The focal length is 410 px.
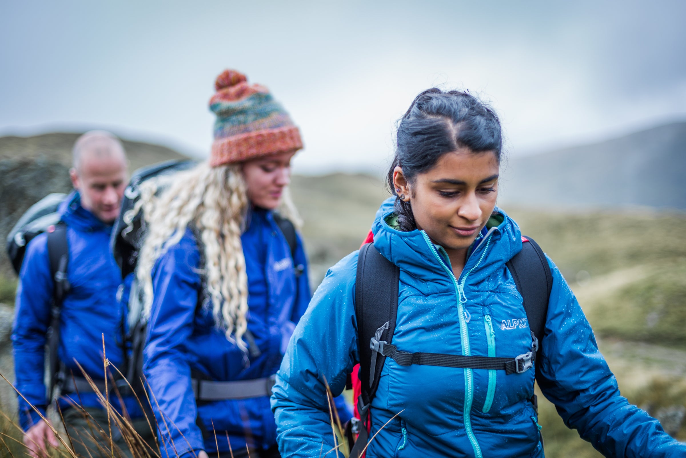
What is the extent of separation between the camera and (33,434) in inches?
121

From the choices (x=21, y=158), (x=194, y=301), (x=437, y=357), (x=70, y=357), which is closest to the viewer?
(x=437, y=357)

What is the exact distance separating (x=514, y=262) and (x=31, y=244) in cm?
405

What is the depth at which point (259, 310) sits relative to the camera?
2906 millimetres

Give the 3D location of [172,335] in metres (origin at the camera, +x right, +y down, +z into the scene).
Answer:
(-1.03, 0.64, 2.46)

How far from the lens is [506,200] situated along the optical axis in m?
38.4

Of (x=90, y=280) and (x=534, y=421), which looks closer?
(x=534, y=421)

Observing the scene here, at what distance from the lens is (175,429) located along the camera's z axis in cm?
218

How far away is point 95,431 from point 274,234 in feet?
6.72

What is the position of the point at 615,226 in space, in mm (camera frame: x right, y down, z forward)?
(9310, -93, 13891)

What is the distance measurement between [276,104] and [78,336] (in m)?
2.65

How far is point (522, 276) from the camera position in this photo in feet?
6.45

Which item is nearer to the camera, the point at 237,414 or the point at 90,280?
the point at 237,414

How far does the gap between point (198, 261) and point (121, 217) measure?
3.08 ft

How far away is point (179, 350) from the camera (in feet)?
8.21

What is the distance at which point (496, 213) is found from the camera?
2.19m

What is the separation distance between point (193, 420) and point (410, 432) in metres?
1.22

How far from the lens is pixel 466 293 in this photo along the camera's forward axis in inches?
73.5

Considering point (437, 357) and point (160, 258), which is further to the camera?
point (160, 258)

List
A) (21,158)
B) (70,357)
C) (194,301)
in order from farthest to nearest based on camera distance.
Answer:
1. (21,158)
2. (70,357)
3. (194,301)

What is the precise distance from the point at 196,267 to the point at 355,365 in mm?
1364

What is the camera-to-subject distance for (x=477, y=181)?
5.93ft

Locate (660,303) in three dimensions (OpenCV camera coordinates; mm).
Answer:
(4826, 1135, 6184)
